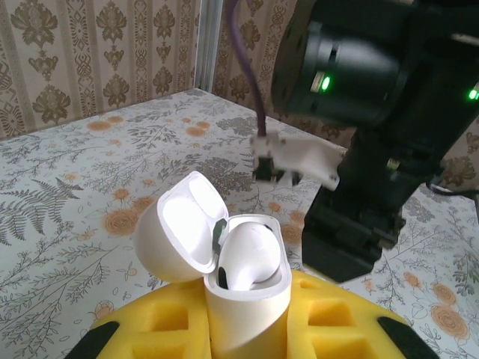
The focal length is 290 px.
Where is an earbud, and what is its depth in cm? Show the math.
Position in the image: (250, 256)
Edges: (219, 256), (280, 256)
Size in pixels = 280 − 219 = 61 px
Actual size ≈ 1.6 cm
Distance = focal length × actual size ÷ size in pixels = 290 × 1.6 ÷ 61 = 7.6 cm
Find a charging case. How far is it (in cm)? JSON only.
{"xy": [174, 232], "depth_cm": 7.0}
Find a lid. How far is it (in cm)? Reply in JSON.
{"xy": [190, 209], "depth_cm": 7.8}
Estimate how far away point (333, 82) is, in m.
0.149
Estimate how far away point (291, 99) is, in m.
0.157
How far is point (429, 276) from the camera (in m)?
0.381
